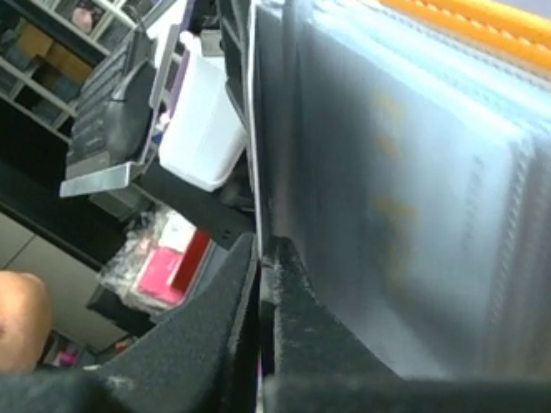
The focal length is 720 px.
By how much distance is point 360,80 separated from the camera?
0.400 ft

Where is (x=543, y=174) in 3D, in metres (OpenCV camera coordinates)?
(0.036, -0.004, 0.094)

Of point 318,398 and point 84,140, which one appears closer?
point 318,398

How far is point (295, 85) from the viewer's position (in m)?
0.141

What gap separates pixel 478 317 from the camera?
0.116 meters

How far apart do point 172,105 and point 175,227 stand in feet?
11.083

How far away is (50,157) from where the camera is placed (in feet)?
14.648

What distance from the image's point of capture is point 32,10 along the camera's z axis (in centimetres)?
419.0

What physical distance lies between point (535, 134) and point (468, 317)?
3.8 centimetres

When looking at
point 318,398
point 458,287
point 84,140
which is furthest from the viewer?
point 84,140

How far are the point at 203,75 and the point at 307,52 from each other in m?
0.305

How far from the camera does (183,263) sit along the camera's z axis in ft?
12.368

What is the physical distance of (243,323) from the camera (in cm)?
10.0

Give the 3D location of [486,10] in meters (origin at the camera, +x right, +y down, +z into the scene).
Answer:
(0.031, -0.029, 0.104)

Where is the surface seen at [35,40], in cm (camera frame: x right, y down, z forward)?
(-148.7, -103.4, 442.7)

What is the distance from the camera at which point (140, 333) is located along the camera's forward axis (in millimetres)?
4289

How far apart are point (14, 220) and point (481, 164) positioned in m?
4.336

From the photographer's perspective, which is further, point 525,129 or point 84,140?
point 84,140

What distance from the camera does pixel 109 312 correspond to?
13.862 feet

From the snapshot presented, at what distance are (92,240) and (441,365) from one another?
4377 millimetres

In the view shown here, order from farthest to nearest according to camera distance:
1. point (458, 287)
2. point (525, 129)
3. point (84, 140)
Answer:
1. point (84, 140)
2. point (458, 287)
3. point (525, 129)

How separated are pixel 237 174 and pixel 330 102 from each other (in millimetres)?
439
